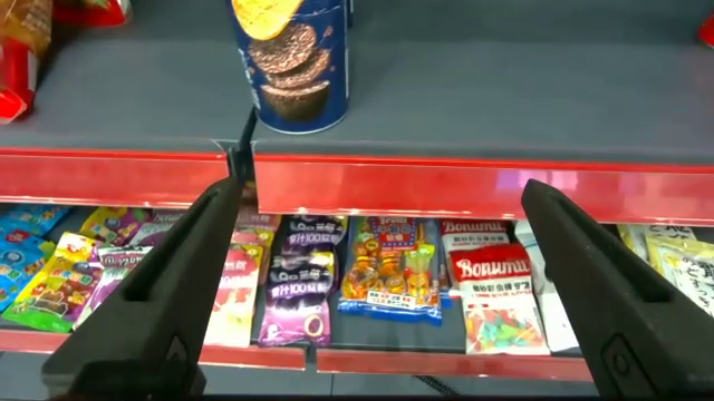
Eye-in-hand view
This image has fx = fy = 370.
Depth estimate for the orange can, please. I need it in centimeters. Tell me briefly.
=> This photo doesn't show any orange can.
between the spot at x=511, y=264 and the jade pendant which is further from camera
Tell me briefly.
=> I don't see any jade pendant in this image.
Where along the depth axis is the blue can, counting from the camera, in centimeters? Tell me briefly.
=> Maybe 20.3 cm.
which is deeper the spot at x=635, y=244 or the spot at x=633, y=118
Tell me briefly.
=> Probably the spot at x=635, y=244.
